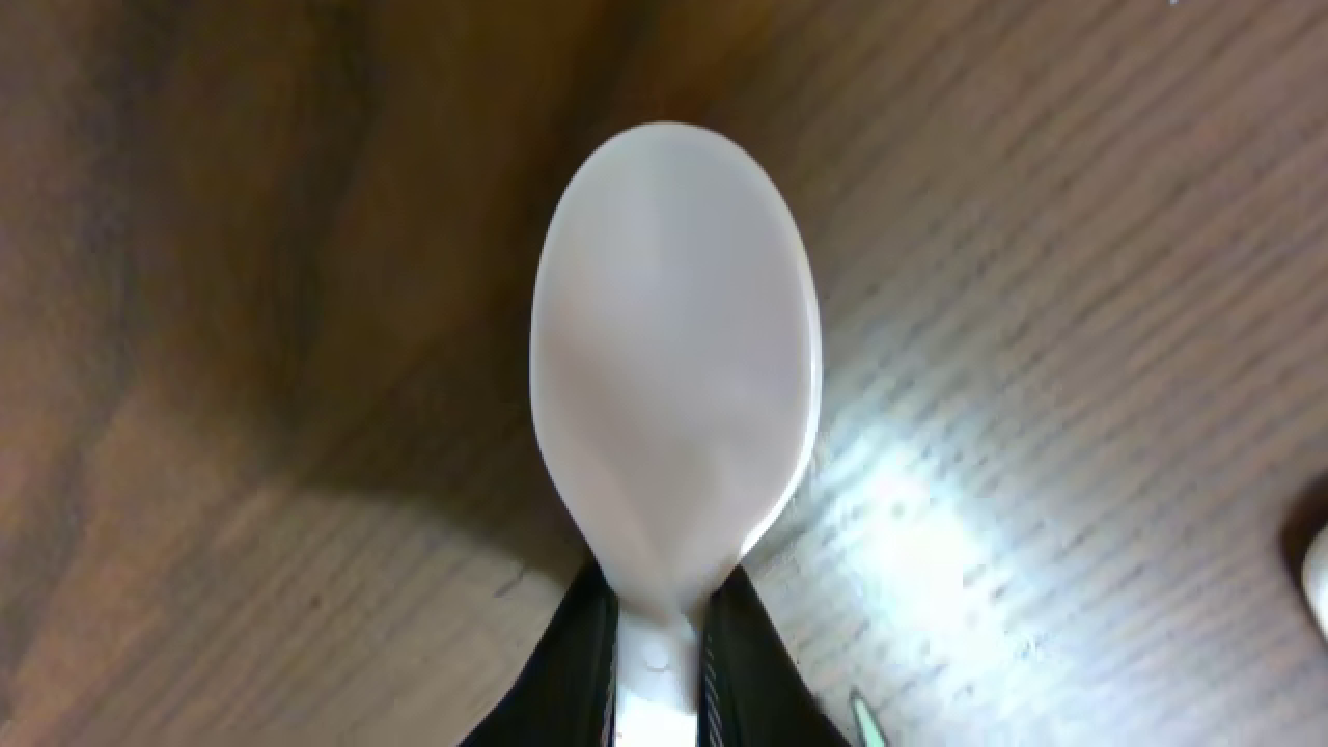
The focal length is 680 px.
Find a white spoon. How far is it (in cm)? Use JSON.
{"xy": [675, 324], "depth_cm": 7.5}
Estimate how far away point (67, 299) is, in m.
0.081
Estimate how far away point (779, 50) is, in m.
0.069
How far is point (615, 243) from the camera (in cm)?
7.3
